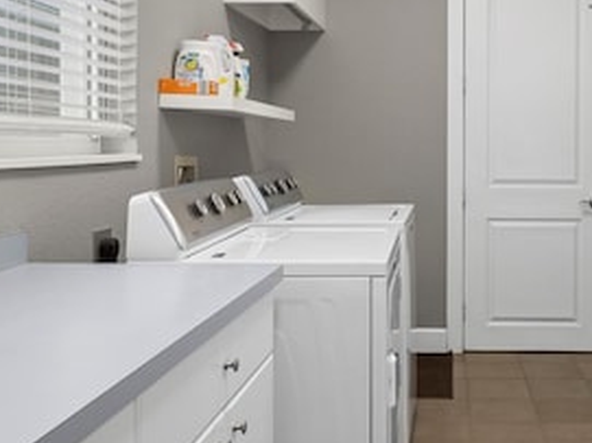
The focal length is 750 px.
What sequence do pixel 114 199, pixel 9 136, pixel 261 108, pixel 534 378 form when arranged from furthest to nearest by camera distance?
pixel 534 378 > pixel 261 108 > pixel 114 199 > pixel 9 136

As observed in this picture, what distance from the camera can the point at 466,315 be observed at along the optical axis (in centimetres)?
408

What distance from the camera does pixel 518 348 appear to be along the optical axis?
4.04 meters

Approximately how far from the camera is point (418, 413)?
127 inches

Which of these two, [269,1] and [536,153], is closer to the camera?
[269,1]

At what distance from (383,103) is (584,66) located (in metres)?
1.12

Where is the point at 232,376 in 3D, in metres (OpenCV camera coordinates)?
(-0.11, 0.28, 1.46)

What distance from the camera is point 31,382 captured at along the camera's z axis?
93 cm

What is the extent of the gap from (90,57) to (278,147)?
1.98m

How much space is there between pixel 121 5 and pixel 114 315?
4.50 feet

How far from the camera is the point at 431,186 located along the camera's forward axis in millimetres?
4057

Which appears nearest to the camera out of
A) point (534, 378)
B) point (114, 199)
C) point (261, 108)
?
point (114, 199)

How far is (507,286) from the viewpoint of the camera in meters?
4.03

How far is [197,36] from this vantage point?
9.71 feet

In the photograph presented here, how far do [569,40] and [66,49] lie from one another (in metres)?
2.74

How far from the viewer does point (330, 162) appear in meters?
4.14

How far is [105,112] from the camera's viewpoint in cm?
232

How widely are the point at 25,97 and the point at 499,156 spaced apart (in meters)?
2.68

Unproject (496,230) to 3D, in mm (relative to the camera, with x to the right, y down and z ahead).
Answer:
(1107, 52, 4022)

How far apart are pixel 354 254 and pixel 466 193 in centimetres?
220

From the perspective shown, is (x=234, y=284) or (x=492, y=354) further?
(x=492, y=354)

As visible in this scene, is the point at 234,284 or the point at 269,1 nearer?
the point at 234,284

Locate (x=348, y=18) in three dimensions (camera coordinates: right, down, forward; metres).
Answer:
(0.29, -1.12, 4.07)
